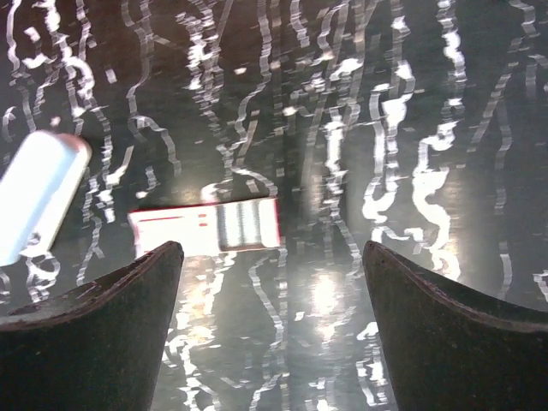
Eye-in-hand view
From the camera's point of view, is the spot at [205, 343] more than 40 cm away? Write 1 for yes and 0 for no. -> 0
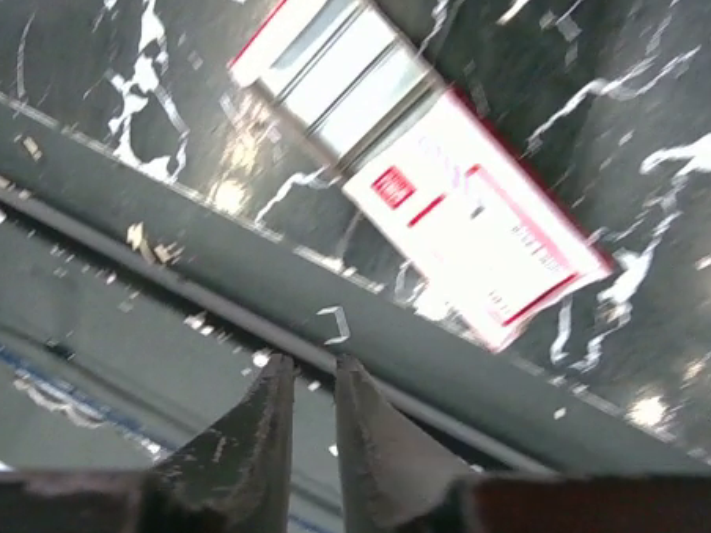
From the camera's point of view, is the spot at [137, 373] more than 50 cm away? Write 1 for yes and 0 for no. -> 0
